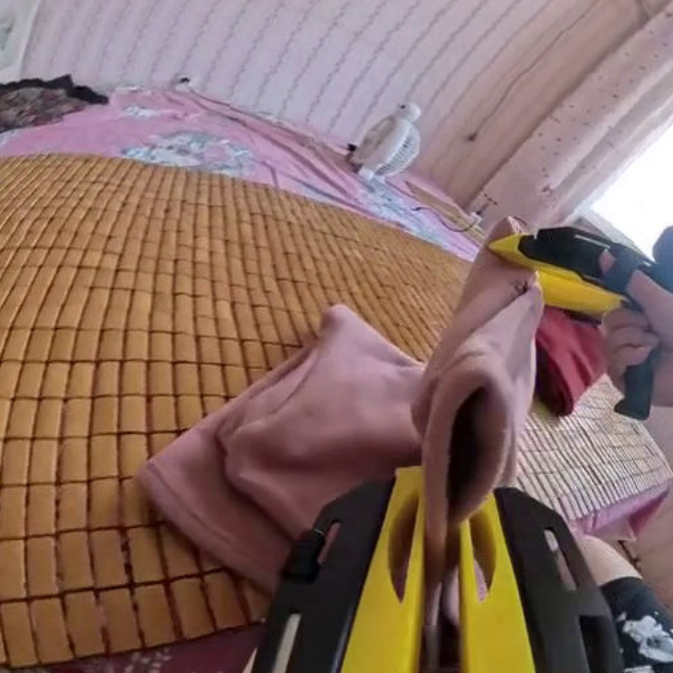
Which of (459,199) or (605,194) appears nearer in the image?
(605,194)

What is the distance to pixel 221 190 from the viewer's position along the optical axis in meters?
0.953

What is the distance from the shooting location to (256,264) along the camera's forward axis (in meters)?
0.725

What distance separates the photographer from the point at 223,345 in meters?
0.503

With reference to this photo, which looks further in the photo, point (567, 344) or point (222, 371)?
point (567, 344)

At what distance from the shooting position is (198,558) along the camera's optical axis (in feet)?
0.916

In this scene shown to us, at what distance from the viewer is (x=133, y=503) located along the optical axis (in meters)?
0.298

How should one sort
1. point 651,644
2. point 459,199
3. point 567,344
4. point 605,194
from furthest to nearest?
point 459,199 → point 605,194 → point 567,344 → point 651,644

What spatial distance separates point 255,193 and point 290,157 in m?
0.579

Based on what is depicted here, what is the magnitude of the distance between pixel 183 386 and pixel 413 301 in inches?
24.04

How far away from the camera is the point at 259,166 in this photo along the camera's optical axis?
1.247 metres

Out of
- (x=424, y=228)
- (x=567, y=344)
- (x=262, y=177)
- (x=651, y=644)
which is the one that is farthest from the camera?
(x=424, y=228)

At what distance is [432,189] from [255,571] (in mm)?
2614

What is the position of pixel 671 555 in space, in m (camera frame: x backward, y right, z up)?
(-1.238, 1.847, -1.104)

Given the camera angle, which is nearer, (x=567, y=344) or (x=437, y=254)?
(x=567, y=344)

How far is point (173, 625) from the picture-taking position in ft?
0.747

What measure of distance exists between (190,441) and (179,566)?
0.127 metres

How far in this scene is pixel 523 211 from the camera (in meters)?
2.543

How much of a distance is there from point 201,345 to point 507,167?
301.8 centimetres

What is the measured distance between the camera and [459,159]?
273.7 cm

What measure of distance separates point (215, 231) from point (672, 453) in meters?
2.282

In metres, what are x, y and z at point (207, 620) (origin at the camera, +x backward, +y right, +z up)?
(-0.239, -0.121, -0.211)

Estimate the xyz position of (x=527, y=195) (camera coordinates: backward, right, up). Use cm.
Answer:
(-254.8, 131.0, 113.9)
